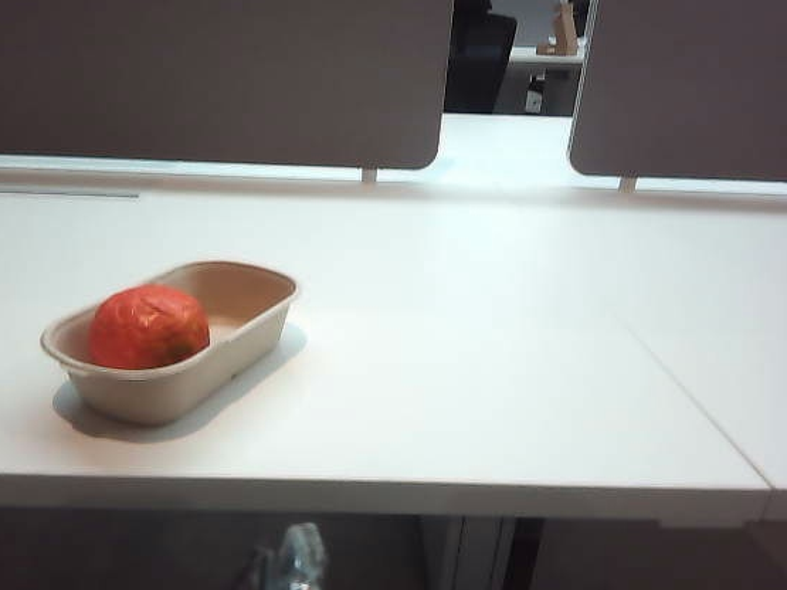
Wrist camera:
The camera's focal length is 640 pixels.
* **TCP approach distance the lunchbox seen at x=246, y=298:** 15.2 in.
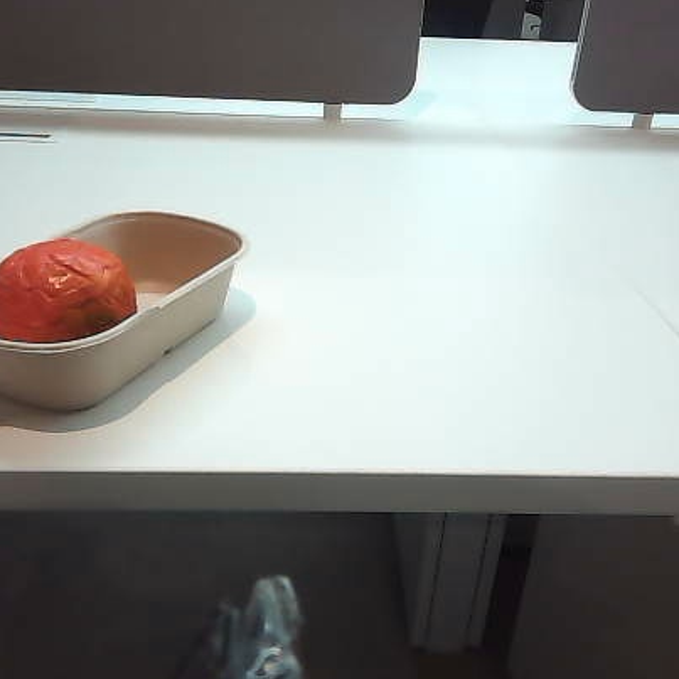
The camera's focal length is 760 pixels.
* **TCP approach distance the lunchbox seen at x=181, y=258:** 15.5 in.
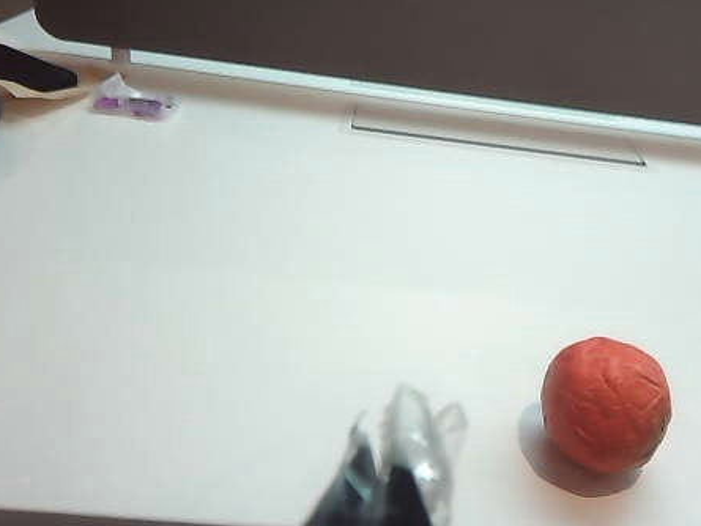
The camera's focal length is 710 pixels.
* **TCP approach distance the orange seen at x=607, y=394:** 8.7 in.
